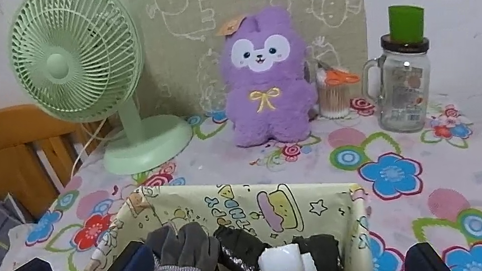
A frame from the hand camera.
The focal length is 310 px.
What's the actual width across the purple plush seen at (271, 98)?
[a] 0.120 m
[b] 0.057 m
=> [a] 0.120 m
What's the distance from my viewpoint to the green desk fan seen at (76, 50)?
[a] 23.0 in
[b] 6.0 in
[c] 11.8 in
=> [c] 11.8 in
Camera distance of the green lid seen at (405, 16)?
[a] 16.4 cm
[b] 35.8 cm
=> [b] 35.8 cm
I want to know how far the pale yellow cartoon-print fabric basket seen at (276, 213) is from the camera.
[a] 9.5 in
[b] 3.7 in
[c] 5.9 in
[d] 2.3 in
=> [a] 9.5 in
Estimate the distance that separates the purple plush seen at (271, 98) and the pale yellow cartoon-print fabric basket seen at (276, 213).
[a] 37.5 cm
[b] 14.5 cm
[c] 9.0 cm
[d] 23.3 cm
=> [d] 23.3 cm
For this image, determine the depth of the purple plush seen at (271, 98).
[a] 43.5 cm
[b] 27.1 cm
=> [a] 43.5 cm
